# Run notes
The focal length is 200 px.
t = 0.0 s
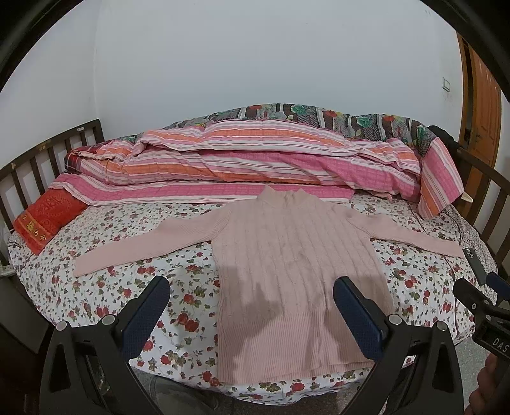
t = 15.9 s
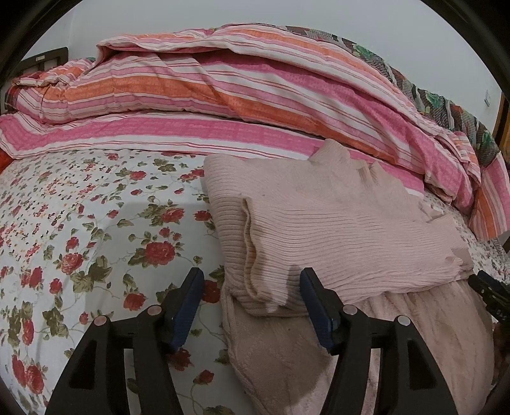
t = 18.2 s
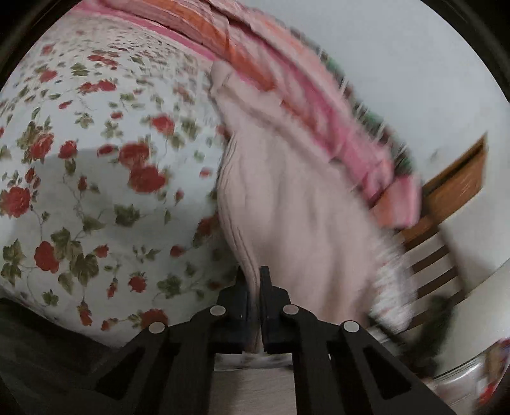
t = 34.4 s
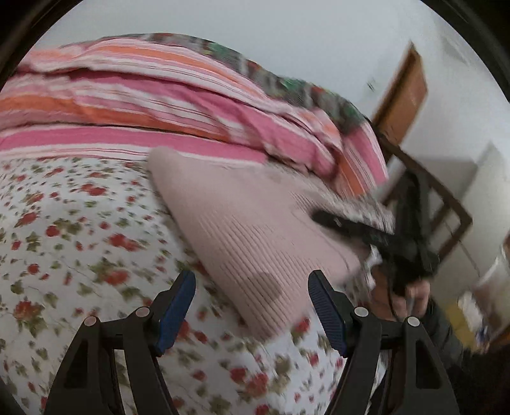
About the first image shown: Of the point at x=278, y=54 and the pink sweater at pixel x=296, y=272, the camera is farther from the point at x=278, y=54.
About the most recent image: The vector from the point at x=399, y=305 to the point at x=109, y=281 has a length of 309 mm.
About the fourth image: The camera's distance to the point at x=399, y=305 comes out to 177 mm.
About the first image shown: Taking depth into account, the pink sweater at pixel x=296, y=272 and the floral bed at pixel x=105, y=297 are 394 mm apart.
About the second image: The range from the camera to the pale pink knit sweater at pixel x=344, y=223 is 141 mm.
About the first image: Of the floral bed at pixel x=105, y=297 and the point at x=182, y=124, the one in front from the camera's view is the floral bed at pixel x=105, y=297.
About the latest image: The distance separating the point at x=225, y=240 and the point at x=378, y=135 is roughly 878 mm.
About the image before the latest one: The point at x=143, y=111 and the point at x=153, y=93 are 32 mm apart.
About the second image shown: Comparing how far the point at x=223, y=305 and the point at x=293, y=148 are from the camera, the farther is the point at x=293, y=148.
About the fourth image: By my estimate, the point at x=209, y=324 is 136 mm from the camera.
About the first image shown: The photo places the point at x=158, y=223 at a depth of 501 mm.
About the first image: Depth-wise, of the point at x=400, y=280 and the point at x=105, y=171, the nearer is the point at x=400, y=280.
